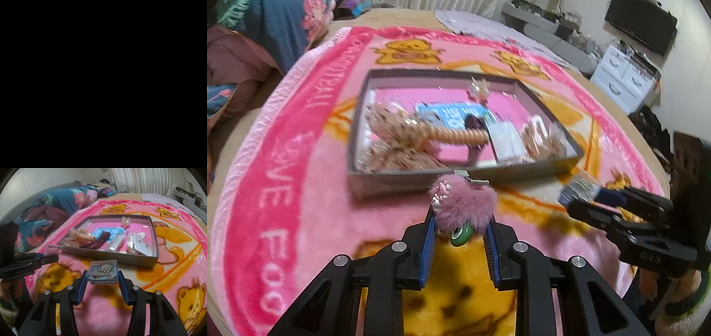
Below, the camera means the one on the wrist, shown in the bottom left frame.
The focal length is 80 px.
1. which one is more distant the small pink sparkly charm at (x=125, y=222) or point (x=119, y=196)
point (x=119, y=196)
2. How far away from the viewer does the blue flowery quilt at (x=61, y=199) sit, in centimeters?
40.4
3. Camera distance of point (x=117, y=203), in centimeters?
58.2
4. How far is point (x=55, y=219) from where the picture was taken, in centimeters?
49.8
5. camera to point (x=106, y=277) distance pls
Measure in centimeters.
10.4
